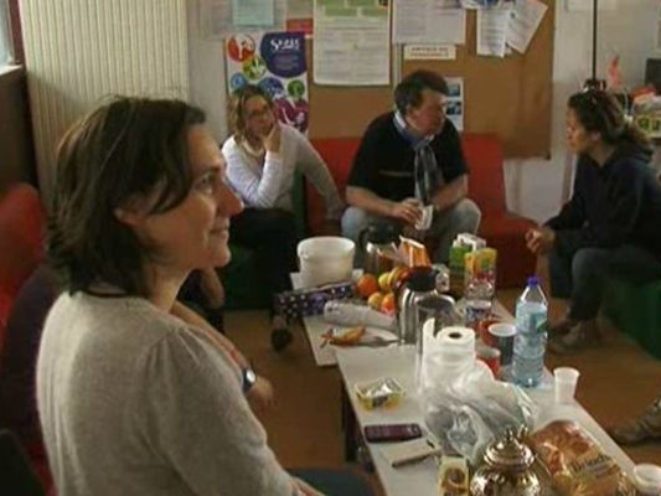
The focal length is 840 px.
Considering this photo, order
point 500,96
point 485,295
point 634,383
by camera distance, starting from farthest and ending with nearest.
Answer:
point 500,96 > point 634,383 > point 485,295

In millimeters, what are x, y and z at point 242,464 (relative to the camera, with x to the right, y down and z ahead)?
(-105, 258, 995)

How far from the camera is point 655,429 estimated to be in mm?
2610

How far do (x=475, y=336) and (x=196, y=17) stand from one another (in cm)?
272

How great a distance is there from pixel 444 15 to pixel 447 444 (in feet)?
9.85

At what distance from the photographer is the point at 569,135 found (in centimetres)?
329

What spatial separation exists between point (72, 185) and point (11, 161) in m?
2.90

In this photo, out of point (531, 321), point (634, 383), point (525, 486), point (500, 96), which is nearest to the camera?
point (525, 486)

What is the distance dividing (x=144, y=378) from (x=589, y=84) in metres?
3.55

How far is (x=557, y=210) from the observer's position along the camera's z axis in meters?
4.59

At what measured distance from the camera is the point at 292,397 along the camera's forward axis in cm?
297

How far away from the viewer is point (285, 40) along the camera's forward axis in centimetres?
415

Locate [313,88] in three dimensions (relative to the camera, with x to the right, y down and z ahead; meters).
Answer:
(-0.09, -0.81, 4.23)

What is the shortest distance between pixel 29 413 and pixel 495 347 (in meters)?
1.11

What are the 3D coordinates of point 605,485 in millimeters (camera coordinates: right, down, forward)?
(482, 416, 1461)

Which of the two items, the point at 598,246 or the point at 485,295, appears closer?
the point at 485,295

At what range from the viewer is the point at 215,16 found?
13.6ft

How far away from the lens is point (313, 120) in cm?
427

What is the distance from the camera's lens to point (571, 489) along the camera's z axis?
57.7 inches

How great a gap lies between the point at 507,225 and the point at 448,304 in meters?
1.80

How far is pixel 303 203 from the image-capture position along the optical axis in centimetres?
405

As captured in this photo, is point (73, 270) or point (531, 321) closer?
point (73, 270)

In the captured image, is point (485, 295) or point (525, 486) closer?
point (525, 486)
